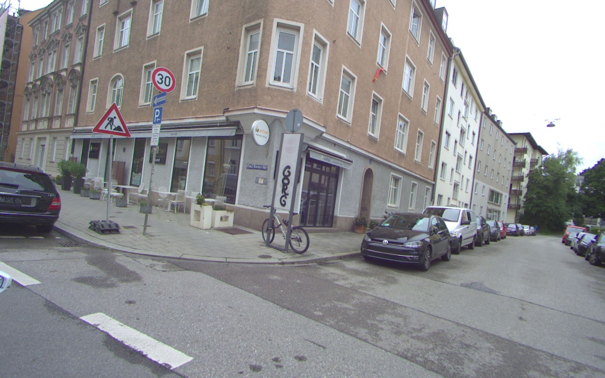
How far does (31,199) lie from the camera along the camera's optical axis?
637cm

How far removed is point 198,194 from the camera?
39.2ft

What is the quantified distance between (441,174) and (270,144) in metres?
20.9

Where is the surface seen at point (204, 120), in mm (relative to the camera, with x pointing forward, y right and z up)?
(12366, -3969, 2951)

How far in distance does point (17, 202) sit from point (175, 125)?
8.25 meters

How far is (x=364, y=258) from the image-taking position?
8981mm

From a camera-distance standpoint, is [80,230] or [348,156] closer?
[80,230]

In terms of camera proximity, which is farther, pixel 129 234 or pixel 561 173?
pixel 561 173

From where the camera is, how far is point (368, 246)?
8247 mm

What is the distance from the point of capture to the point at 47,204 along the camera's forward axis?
6.59 m

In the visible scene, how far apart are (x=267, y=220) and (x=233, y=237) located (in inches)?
43.0

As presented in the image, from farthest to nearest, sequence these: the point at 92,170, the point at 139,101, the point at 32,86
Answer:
the point at 32,86 > the point at 92,170 > the point at 139,101

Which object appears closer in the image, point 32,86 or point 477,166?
point 32,86

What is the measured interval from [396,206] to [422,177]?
13.5 feet

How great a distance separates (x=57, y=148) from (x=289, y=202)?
2371 cm

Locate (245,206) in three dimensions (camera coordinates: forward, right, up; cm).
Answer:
(1092, -205, -31)

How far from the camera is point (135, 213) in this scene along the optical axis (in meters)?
11.1

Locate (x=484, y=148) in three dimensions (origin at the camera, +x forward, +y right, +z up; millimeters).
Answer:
(40791, 23687, 6138)

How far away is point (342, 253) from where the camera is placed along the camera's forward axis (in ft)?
28.8

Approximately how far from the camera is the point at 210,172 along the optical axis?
1262 cm

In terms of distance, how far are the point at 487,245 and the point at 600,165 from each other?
9014cm

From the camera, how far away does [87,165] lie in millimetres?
19333

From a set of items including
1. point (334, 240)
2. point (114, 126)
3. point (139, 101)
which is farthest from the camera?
point (139, 101)
